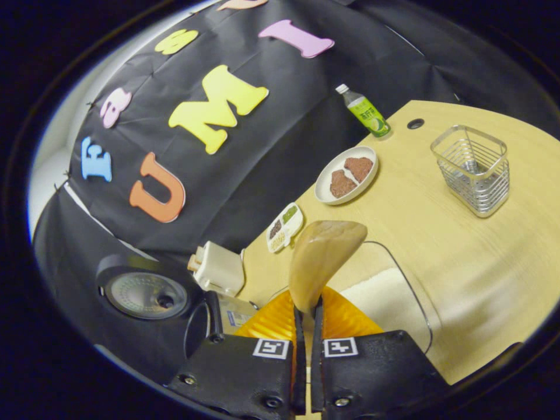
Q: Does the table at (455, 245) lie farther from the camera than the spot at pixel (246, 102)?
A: No.
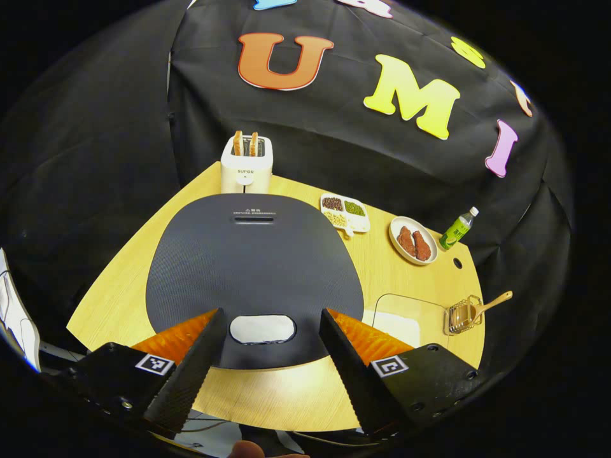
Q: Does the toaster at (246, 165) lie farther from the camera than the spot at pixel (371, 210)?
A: No.
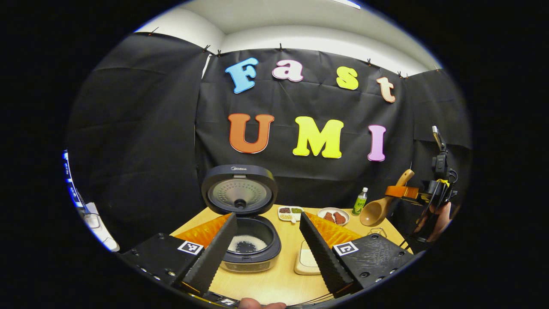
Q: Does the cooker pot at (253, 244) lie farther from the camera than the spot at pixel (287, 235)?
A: No.
